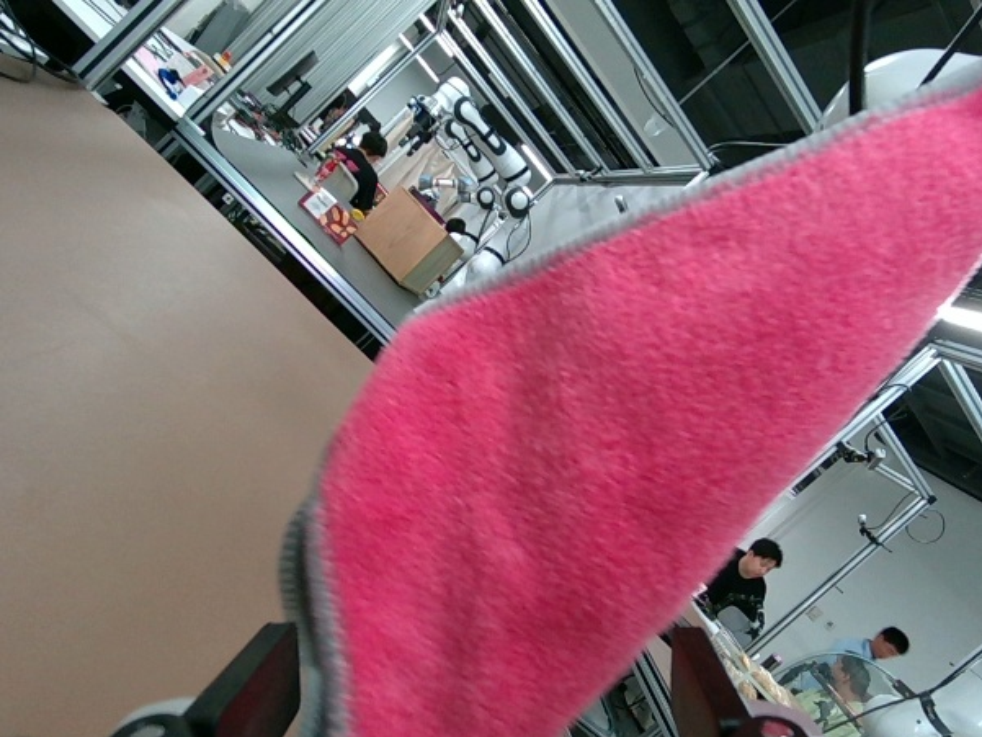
- What do the fingertips have to move, sideways, up/down and forward/back, to reach the towel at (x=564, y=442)? Give it in millimetres.
= right: 18, up: 55, back: 20
